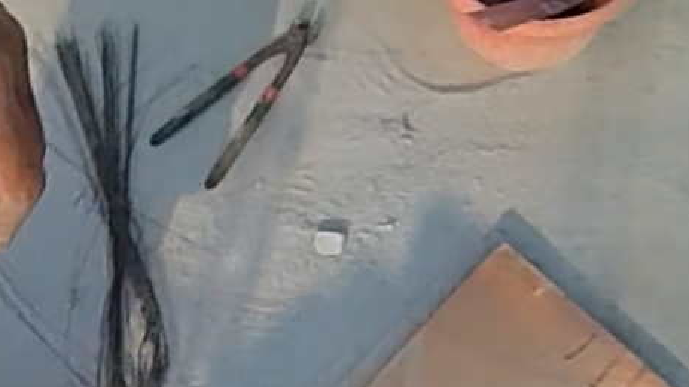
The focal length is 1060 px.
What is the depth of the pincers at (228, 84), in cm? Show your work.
Opposite edges: (320, 28), (204, 180)
Real span ~ 21.4 cm
Span in pixels = sqrt((320 - 204)**2 + (180 - 28)**2) = 191 px
Depth = focal length * real span / span in pixels = 1060 * 21.4 / 191 = 118.8 cm
